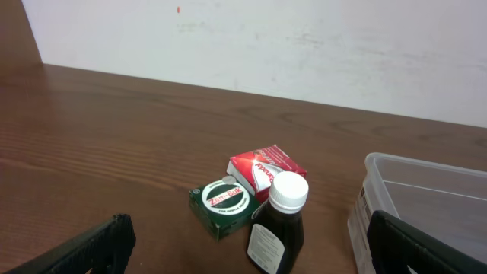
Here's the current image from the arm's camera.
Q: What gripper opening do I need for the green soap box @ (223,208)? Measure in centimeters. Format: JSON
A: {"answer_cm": 6.4}
